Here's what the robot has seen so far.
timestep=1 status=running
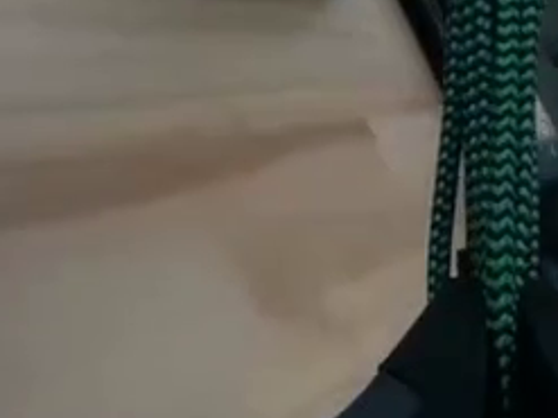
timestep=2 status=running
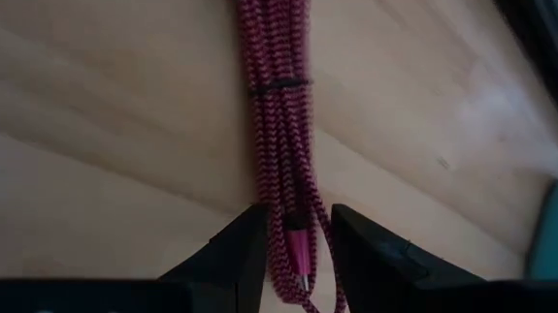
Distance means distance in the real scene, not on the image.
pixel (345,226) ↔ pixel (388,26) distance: 4.4 in
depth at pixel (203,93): 4.3 in
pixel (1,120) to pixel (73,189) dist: 1.0 in
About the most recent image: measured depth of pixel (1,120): 3.2 in
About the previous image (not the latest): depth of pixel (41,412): 10.7 in
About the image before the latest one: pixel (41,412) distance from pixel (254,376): 3.7 in
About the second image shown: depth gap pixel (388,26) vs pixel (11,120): 2.9 in
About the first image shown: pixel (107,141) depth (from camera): 13.2 in
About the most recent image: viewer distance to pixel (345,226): 3.5 in
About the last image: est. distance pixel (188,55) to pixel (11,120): 2.1 in
